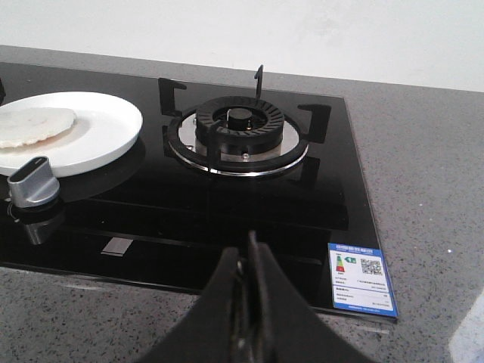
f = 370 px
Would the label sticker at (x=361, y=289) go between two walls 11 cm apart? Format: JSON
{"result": true}
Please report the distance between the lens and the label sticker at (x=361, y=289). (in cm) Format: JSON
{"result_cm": 29.3}
